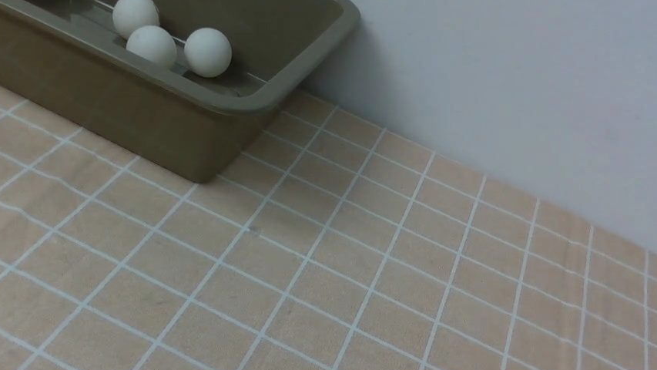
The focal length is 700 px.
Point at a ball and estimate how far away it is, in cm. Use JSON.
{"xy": [208, 45], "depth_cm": 57.2}
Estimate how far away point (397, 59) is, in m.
0.586
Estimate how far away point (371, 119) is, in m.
0.627
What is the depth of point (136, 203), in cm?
47.1
